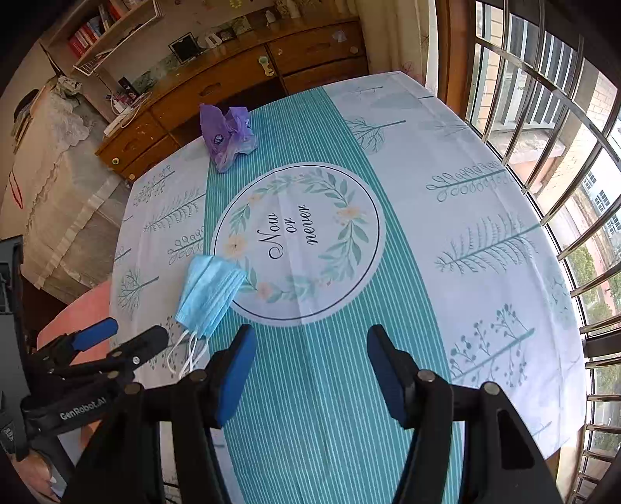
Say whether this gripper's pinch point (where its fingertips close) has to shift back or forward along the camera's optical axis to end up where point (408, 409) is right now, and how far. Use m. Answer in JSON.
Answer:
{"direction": "back", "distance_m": 0.065}

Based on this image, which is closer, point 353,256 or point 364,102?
point 353,256

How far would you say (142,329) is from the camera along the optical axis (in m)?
0.267

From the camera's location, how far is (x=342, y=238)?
237mm

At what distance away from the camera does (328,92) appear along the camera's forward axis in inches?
13.62

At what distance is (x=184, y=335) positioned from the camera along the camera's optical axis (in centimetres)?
24.5

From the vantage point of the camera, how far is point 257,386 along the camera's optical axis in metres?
0.205

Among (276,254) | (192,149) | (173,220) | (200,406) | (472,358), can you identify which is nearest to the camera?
(200,406)

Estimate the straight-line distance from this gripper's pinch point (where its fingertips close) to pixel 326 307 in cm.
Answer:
8.8

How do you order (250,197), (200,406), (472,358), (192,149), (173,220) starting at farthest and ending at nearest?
(192,149), (173,220), (250,197), (472,358), (200,406)

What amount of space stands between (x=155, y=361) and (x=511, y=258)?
17.22 inches

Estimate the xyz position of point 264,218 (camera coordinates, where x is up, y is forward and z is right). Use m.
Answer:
(0.058, 0.272, -0.055)

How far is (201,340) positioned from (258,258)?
113mm

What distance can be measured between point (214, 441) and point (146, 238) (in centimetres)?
32.6

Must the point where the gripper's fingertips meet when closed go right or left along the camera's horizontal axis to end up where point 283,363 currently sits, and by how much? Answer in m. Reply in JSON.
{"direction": "left", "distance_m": 0.027}

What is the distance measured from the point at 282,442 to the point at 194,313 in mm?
160

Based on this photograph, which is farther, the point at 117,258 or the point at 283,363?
the point at 117,258

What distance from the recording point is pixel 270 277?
0.242 meters

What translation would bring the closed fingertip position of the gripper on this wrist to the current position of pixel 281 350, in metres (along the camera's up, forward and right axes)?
(-0.042, 0.083, -0.029)

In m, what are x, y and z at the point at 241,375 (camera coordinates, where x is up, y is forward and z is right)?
(-0.048, 0.094, -0.031)

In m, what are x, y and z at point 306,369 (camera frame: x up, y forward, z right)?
(-0.092, 0.201, -0.004)

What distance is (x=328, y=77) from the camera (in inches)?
27.08

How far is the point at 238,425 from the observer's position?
0.193 metres

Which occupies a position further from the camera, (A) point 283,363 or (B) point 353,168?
(B) point 353,168

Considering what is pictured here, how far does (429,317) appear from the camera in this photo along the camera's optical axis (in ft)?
0.620

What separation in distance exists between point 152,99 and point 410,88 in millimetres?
872

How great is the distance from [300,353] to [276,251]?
0.360 ft
